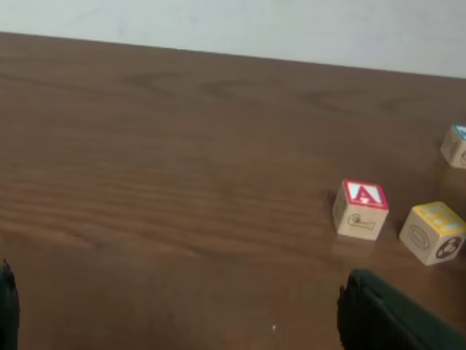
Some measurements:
**Question:** Lateral offset, tool tip to the whitish block at (433, 234)? Measure in millimeters.
**Answer:** right 175

**Question:** Does reaching the white snail block at (465, 145) mean moving the hand left or right?
**Answer:** right

**Question:** At what distance from the camera does the white snail block at (465, 145) appear? Measure in millimeters. Digits only.
**Answer:** 429

**Question:** How far away along the pointing direction is the whitish block at (433, 234) from the gripper fingertips? Measure in millimeters. Digits only.
**Answer:** 187

